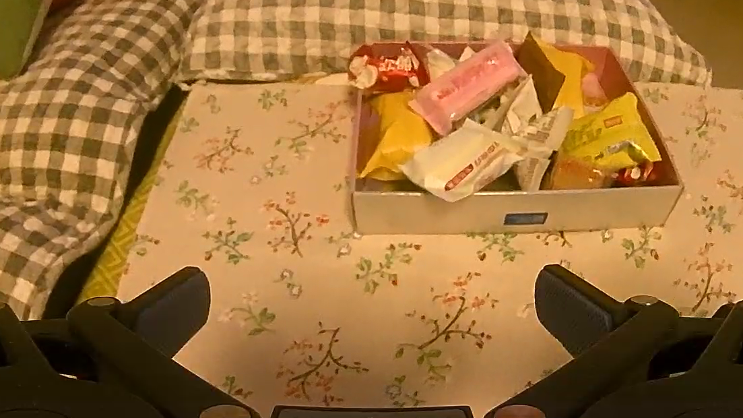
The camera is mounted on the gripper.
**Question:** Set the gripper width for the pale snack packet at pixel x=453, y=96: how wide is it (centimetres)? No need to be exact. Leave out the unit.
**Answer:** 4

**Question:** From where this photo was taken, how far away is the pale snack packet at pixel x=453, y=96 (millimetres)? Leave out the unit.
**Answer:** 389

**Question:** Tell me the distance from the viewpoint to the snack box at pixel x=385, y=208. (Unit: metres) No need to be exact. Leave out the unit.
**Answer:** 0.35

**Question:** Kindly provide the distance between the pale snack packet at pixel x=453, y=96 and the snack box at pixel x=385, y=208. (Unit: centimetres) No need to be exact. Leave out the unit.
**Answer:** 10

